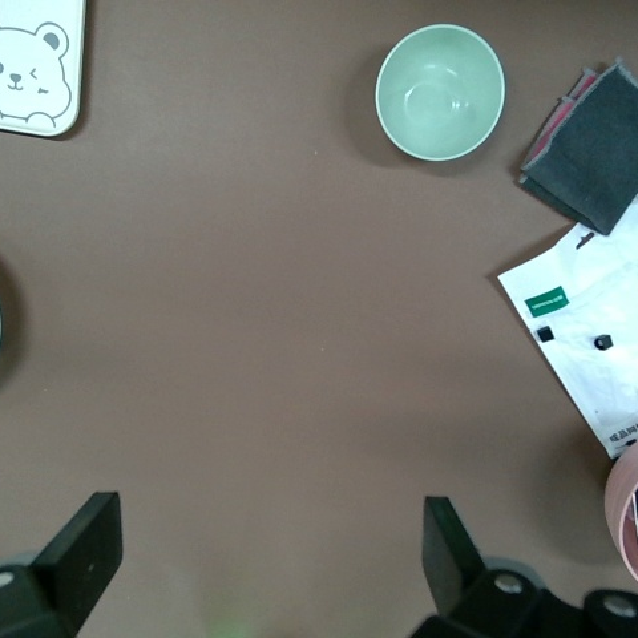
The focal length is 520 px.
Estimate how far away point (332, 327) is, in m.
0.58
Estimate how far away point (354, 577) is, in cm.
65.0
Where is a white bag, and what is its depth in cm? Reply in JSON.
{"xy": [628, 309], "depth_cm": 56.8}
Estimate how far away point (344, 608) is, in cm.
66.0
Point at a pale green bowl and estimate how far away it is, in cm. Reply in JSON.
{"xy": [441, 80], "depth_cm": 51.6}
